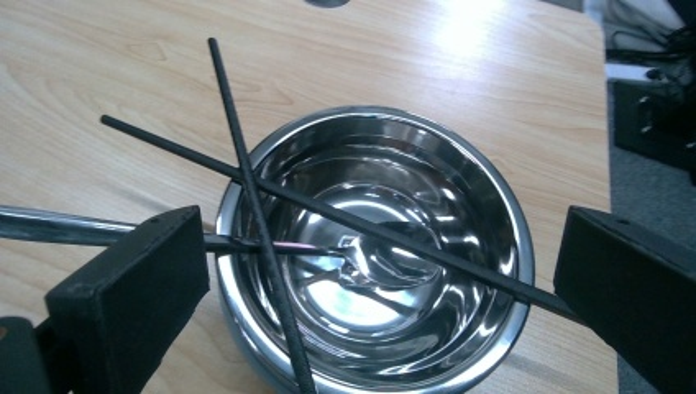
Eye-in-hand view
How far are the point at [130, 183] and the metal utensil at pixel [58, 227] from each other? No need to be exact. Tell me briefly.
roughly 11 cm
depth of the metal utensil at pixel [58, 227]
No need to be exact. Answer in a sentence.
I'd estimate 11 cm.
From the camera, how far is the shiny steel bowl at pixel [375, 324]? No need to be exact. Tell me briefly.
Somewhere near 18 cm.
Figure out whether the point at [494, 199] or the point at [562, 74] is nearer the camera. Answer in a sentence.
It's the point at [494, 199].
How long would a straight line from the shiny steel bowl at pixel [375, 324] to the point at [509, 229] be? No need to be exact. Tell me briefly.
Roughly 8 cm.
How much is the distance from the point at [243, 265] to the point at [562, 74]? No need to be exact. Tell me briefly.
About 30 cm.
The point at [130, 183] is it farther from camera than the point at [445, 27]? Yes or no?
no
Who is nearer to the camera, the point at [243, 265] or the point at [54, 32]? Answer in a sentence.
That's the point at [243, 265].
